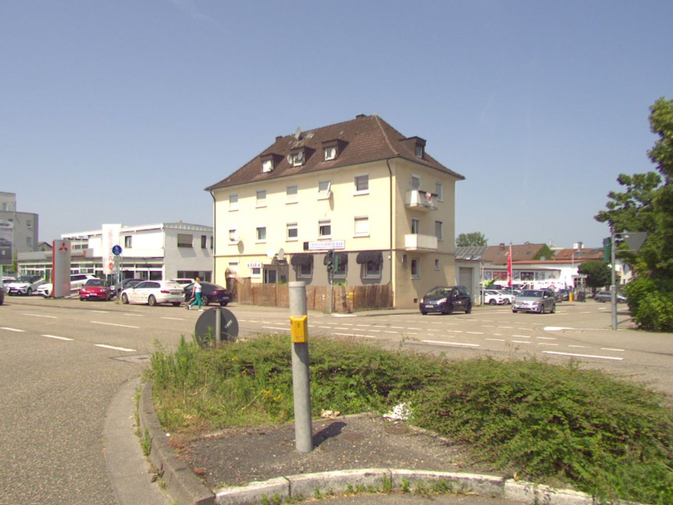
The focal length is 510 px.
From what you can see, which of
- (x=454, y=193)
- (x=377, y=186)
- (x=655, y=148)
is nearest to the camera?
(x=655, y=148)

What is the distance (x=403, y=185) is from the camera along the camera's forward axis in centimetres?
3460

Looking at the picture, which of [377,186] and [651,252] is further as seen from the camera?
[377,186]

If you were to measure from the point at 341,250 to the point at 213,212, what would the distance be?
14.6 meters

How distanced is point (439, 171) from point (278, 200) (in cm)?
1231

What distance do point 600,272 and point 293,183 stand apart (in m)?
59.5

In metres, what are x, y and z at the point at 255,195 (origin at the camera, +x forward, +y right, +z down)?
(41.68, -6.73, -4.55)

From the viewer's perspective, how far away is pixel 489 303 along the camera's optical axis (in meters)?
51.2

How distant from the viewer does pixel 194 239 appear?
52.1 m

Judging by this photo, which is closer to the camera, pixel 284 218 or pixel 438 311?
pixel 438 311

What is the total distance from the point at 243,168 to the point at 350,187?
13.5 meters

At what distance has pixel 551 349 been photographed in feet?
43.8

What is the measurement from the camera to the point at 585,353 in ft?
41.2

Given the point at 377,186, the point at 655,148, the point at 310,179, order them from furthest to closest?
the point at 310,179, the point at 377,186, the point at 655,148

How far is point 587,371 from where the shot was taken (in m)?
9.79

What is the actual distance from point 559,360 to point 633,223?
30986 mm

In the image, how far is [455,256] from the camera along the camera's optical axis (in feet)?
133

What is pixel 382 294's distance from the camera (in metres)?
32.4

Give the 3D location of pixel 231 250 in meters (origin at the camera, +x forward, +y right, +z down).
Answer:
(43.16, -9.04, -0.19)

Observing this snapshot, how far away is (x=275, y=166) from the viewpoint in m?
41.8

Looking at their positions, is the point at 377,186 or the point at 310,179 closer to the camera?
the point at 377,186

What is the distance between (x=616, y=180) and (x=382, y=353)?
3534 centimetres

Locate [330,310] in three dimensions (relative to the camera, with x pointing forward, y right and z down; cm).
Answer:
(3012, -39, 335)
